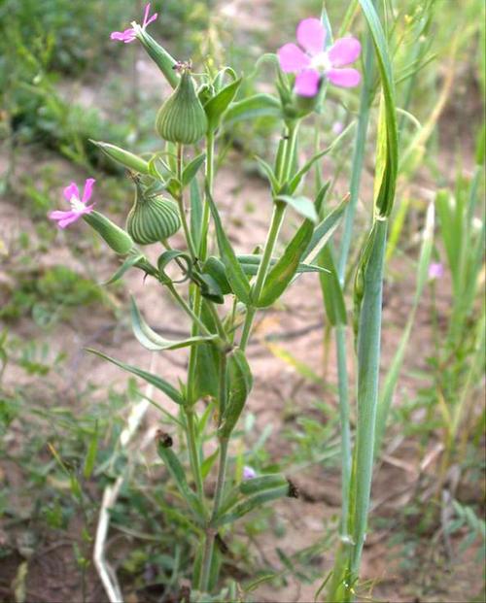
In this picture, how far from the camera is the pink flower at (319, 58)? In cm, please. 31.2cm
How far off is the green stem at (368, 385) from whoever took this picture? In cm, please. 38.2cm
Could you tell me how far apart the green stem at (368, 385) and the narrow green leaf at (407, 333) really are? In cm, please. 8.6cm
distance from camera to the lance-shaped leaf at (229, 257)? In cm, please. 34.6cm
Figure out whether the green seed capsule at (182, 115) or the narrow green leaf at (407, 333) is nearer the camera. The green seed capsule
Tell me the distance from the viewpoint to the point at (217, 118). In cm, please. 33.2cm
